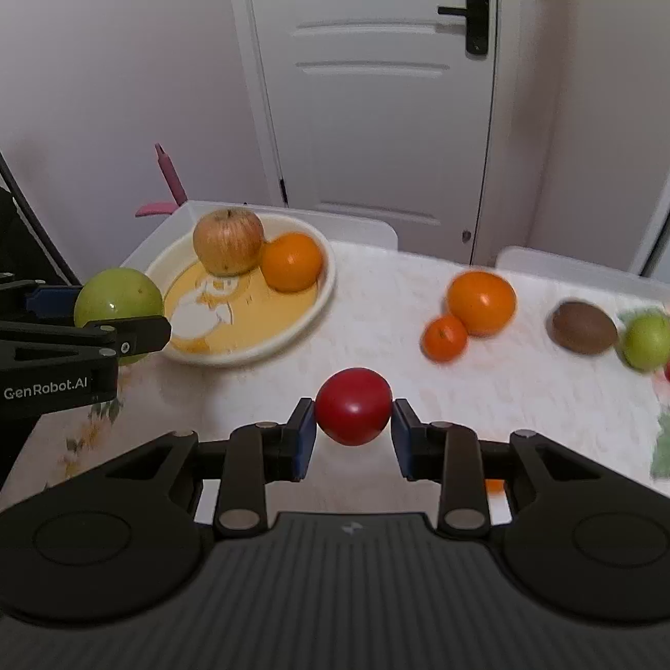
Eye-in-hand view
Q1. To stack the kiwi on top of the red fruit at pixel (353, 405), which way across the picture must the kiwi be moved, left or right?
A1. Left.

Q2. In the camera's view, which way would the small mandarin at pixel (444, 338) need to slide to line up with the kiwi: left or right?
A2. Right.

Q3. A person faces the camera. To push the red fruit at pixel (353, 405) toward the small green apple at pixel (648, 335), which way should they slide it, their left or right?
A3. Left.

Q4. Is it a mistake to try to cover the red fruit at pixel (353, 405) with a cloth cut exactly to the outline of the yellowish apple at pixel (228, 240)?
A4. No.

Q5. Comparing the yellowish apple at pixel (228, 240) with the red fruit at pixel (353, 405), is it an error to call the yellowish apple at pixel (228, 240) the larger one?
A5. No.

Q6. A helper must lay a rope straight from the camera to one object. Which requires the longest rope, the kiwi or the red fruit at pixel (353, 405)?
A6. The kiwi.

